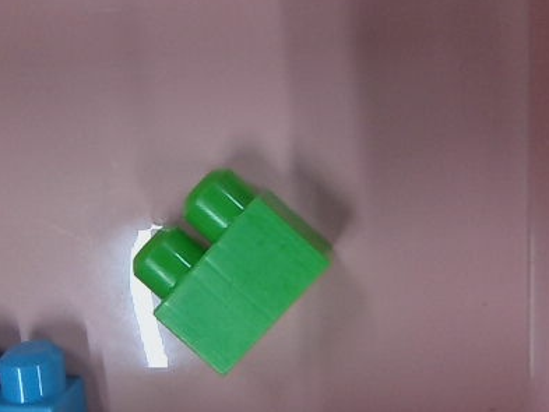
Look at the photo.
**Question:** Give me the depth of the spot at (x=429, y=131). (Unit: millimetres) Roughly is fine. Return JSON.
**Answer:** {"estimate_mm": 264}

**Question:** How far away does the spot at (x=358, y=250) sit from the point where this was shot? (Unit: millimetres) Roughly is fine. Return JSON.
**Answer:** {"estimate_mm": 273}

**Question:** Give the depth of the spot at (x=527, y=179) relative to the camera. (Unit: millimetres) Roughly is fine. Return JSON.
**Answer:** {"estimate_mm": 262}

**Question:** need distance the spot at (x=527, y=179) to the spot at (x=358, y=250)
(Unit: millimetres) Roughly is fine. Return JSON.
**Answer:** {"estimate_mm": 73}

